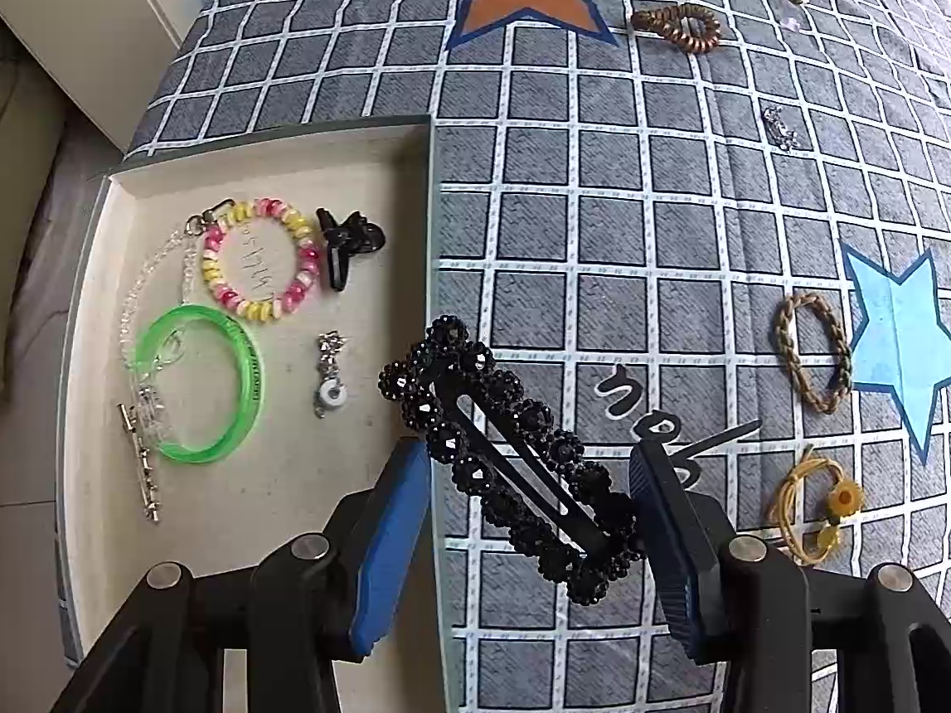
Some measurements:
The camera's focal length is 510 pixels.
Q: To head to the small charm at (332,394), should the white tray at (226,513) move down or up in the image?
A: Up
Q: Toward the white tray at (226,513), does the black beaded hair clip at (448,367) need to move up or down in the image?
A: Down
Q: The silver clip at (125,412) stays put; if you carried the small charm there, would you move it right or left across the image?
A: Left
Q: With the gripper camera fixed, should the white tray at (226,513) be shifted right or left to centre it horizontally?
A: Right
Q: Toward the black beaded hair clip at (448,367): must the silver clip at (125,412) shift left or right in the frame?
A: Right
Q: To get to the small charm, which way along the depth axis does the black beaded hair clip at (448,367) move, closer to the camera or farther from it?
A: Farther
